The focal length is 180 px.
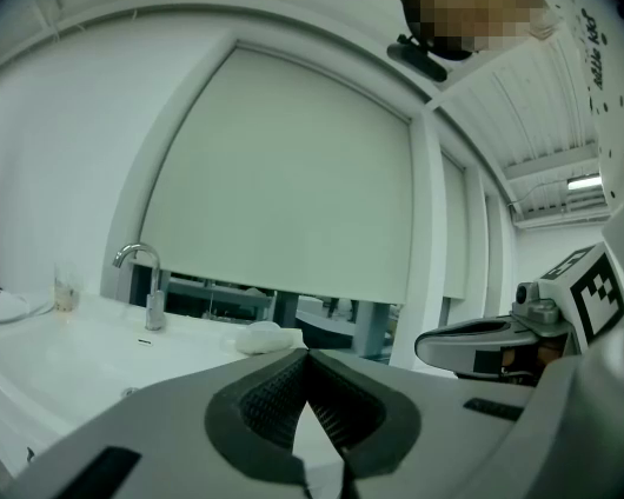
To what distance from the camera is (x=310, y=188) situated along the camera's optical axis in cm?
90.7

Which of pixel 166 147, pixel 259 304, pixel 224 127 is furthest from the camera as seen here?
pixel 259 304

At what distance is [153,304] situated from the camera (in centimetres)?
37.9

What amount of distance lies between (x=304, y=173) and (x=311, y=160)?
0.098m

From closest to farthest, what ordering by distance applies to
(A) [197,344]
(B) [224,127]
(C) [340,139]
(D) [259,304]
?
(A) [197,344], (B) [224,127], (C) [340,139], (D) [259,304]

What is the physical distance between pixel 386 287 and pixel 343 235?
440 mm

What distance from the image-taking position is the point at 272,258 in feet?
2.633

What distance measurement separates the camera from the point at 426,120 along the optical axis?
125.6cm

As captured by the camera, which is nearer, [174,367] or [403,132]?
[174,367]

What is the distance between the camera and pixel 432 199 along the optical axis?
3.603ft

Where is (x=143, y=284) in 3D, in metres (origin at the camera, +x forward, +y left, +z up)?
(0.651, 0.827, -0.158)

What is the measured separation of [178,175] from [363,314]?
63.07 inches

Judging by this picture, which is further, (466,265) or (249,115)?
(466,265)

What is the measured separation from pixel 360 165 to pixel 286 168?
0.489 m

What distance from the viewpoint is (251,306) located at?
126.3 cm

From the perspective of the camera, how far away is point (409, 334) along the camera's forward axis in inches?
39.82

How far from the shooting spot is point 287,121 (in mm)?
897

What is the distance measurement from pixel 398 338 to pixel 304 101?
65.77 inches

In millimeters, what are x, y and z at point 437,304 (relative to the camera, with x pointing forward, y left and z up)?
(1023, -843, -354)

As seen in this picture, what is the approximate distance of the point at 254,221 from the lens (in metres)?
0.786

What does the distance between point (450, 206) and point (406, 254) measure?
91.1 centimetres

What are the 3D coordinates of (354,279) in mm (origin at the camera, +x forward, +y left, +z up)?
(963, -240, -165)

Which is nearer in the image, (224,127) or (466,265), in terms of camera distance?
(224,127)
